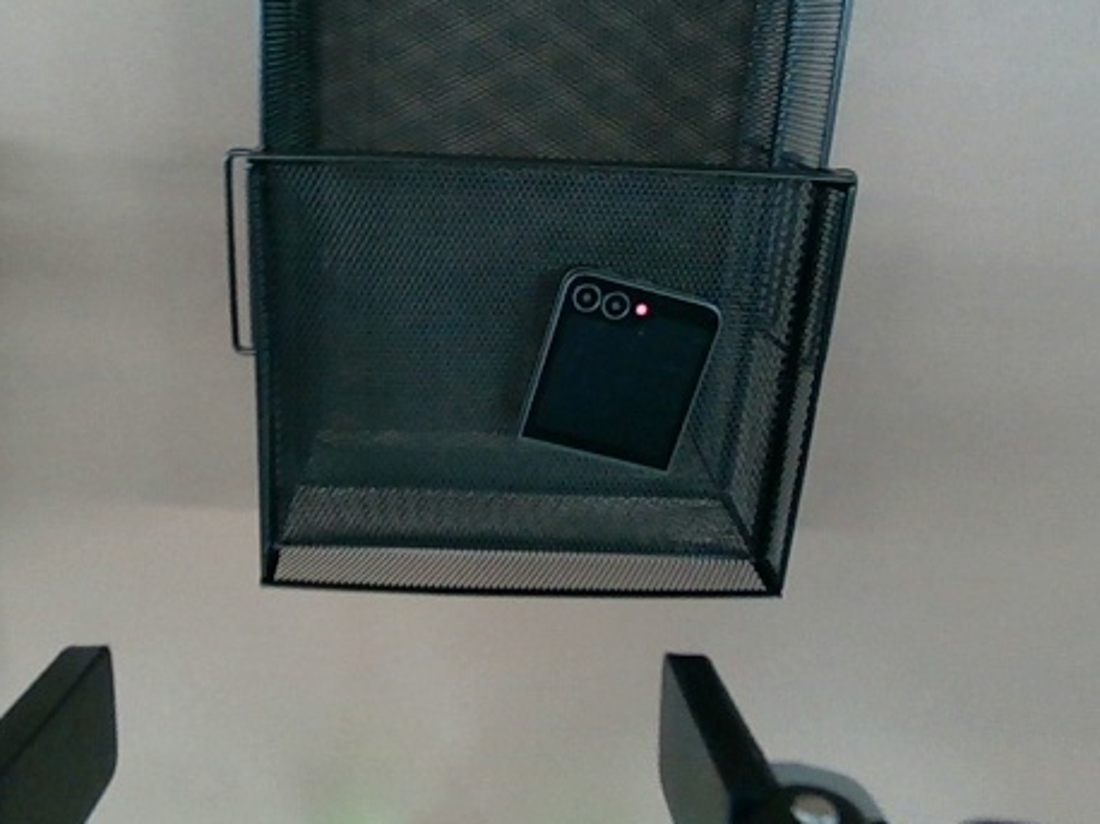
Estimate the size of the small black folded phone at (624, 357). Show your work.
Real span ≈ 8.0 cm
Edges: (597, 455), (645, 287)
Apparent span = √((645 - 597)² + (455 - 287)²) = 175 px
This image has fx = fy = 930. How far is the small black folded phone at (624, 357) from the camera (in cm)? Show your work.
Distance = focal length · real span / apparent span = 930 · 8.0 / 175 = 42.5 cm
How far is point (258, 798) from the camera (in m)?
0.660
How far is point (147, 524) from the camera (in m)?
0.590
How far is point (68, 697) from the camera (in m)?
0.132
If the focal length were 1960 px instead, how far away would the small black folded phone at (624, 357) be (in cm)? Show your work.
Distance = focal length · real span / apparent span = 1960 · 8.0 / 175 = 89.6 cm
